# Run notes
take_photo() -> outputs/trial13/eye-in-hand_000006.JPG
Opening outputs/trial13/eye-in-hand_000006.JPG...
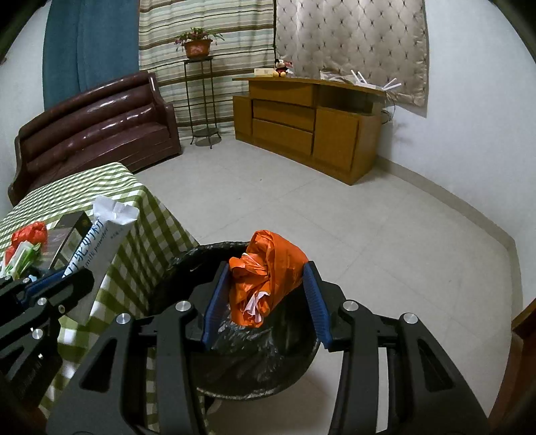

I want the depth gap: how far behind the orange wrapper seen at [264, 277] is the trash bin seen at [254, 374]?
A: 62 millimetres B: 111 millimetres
B

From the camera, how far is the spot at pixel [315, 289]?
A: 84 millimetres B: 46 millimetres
A

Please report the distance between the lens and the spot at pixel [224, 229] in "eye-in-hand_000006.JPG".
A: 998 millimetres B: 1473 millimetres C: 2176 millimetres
A

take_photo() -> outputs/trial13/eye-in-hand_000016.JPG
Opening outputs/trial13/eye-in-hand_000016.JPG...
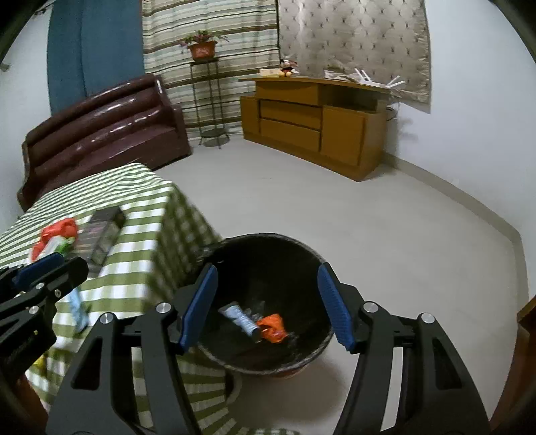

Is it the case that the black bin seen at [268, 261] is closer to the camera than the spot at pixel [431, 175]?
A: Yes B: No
A

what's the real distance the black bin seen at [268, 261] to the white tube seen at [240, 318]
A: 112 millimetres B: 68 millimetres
A

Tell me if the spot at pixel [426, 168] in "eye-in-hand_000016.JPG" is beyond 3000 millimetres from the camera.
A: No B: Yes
A

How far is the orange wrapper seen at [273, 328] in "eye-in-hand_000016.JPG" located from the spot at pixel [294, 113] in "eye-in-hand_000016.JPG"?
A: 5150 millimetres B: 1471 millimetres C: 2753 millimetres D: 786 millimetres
B

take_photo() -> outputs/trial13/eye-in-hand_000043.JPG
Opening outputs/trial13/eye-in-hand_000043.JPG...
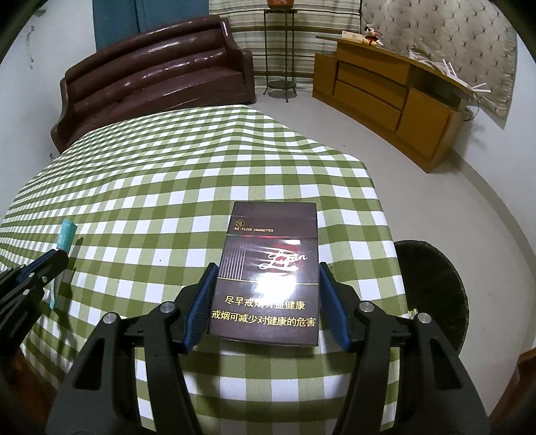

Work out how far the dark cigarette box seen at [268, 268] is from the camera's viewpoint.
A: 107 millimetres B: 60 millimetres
A

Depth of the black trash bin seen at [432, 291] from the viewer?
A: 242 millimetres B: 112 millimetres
A

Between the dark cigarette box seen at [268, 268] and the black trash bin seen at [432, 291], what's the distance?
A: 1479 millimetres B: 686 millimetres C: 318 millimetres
C

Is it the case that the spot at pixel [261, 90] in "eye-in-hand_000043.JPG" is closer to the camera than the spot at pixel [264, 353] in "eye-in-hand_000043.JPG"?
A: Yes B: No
B

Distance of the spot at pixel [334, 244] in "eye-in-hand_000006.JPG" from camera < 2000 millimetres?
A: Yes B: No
A

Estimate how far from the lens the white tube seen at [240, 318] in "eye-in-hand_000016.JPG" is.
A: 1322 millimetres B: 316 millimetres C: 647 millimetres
B

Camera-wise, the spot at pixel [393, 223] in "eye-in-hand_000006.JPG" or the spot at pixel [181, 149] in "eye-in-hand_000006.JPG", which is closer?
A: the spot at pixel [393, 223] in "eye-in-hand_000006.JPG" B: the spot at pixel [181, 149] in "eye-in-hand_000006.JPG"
A

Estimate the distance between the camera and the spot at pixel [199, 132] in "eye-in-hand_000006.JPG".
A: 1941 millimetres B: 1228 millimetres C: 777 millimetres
A

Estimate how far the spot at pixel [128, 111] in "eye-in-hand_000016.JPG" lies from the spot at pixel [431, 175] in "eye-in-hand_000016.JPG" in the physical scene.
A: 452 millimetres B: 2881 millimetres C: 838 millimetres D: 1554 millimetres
B

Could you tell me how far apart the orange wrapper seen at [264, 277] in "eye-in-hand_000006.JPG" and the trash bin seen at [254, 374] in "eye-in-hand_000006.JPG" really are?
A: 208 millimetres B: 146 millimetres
A

